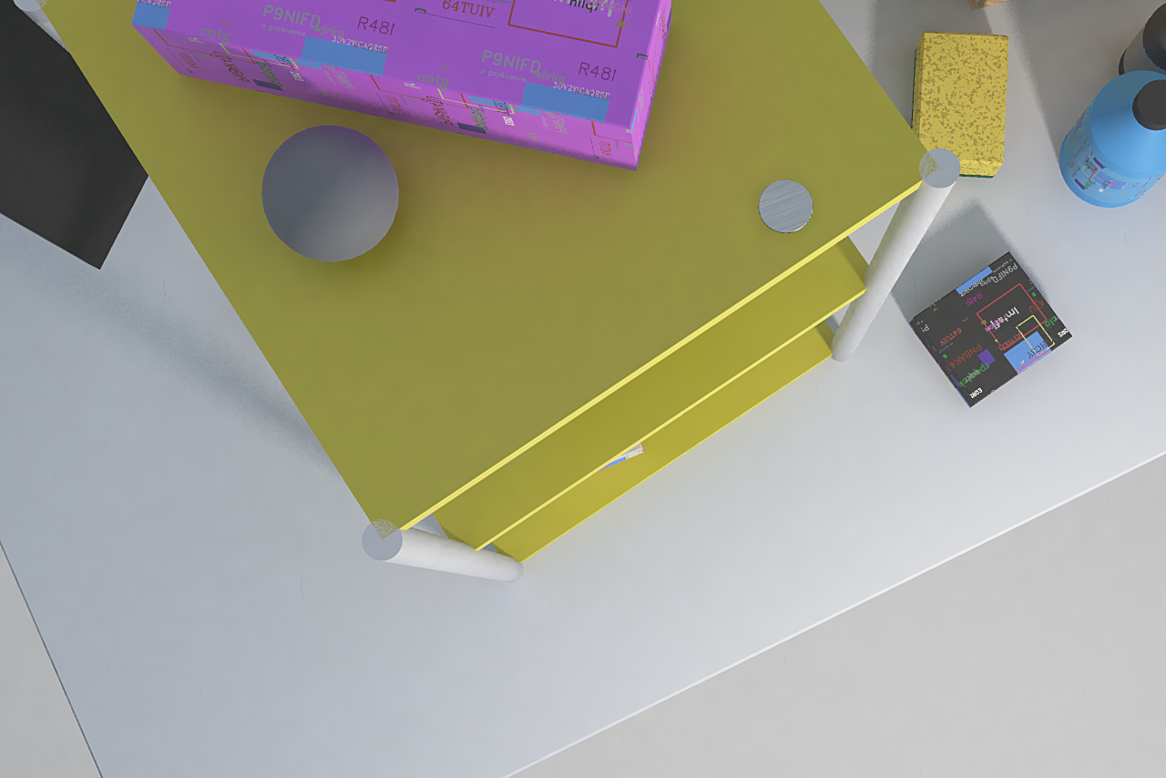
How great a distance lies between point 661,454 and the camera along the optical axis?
1244 mm

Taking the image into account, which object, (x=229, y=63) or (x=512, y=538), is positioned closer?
(x=229, y=63)

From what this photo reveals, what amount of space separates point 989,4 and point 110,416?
71.1cm

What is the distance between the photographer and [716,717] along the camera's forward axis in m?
2.11

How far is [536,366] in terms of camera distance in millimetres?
747

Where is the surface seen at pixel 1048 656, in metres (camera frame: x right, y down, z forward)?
(0.554, 0.318, 2.091)

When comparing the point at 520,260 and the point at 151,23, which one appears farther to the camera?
the point at 520,260

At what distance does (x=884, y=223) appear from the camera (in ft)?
4.17

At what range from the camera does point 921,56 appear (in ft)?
4.09

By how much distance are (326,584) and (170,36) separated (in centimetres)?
62.1

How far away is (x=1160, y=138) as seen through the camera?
1.14 metres

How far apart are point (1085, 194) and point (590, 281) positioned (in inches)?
24.41

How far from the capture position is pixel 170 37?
2.341 feet

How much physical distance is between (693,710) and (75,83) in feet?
4.28

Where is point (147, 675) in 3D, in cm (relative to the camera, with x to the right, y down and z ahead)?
(-31.4, 20.6, 126.5)

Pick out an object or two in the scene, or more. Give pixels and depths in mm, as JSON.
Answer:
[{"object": "bottle", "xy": [1118, 141], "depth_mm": 1154}, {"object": "ball", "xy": [330, 193], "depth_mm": 705}]

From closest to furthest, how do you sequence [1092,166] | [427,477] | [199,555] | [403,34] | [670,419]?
[403,34], [427,477], [670,419], [1092,166], [199,555]

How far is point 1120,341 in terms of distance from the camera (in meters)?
1.25
